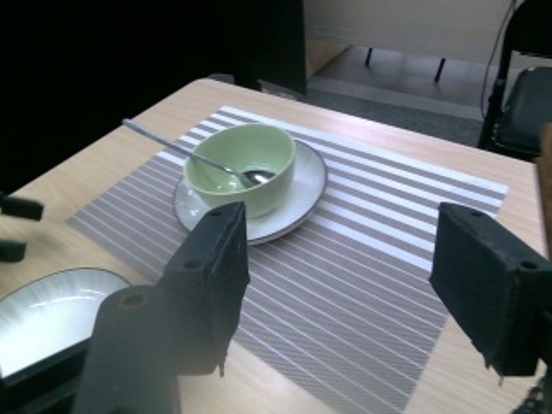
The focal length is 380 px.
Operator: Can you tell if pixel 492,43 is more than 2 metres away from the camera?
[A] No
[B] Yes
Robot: [A] No
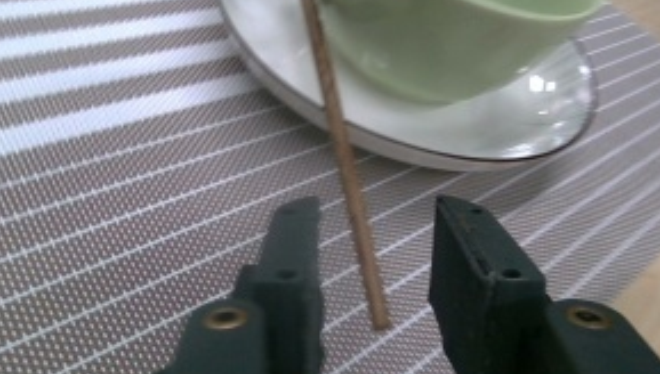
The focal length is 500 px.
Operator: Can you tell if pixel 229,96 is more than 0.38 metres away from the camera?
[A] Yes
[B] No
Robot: [B] No
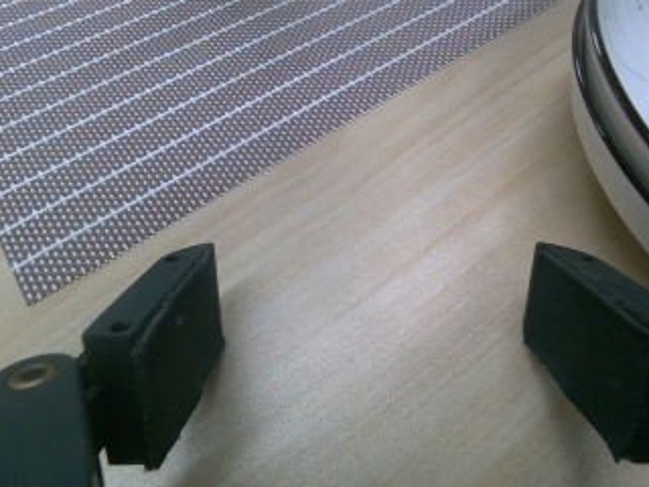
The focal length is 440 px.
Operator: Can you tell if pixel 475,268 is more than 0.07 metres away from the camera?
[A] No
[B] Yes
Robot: [B] Yes
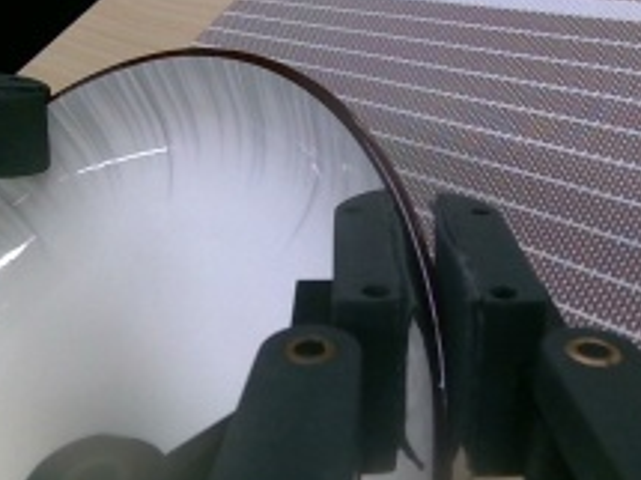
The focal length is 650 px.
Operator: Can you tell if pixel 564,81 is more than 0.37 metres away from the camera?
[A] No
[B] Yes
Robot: [A] No
